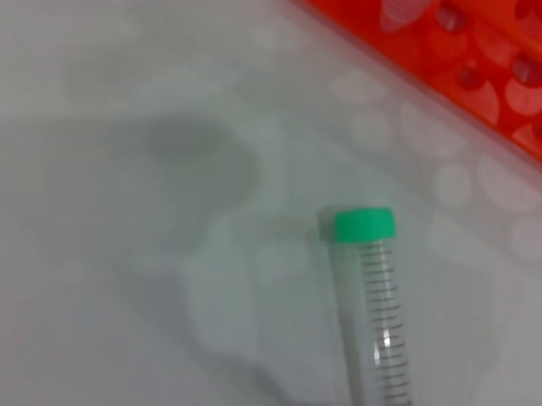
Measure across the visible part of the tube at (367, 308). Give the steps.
Real span ≈ 2.4 cm
Opposite edges: (338, 311), (401, 305)
Span in the image = sqrt((401 - 338)^2 + (311 - 305)^2) = 63 px
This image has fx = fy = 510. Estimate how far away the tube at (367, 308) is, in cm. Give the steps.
Depth = focal length * real span / span in the image = 510 * 2.4 / 63 = 19.4 cm
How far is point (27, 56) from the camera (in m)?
0.192
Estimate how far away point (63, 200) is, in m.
0.187
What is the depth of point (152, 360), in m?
0.184
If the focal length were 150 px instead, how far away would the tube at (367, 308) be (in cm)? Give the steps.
Depth = focal length * real span / span in the image = 150 * 2.4 / 63 = 5.7 cm
